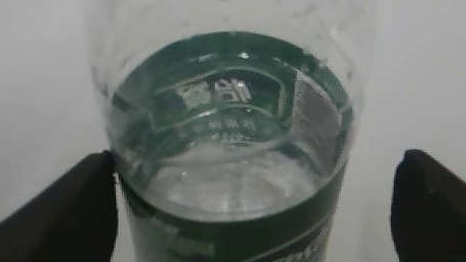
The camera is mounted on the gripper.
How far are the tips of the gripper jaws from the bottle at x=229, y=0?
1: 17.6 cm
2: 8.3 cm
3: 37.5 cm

1

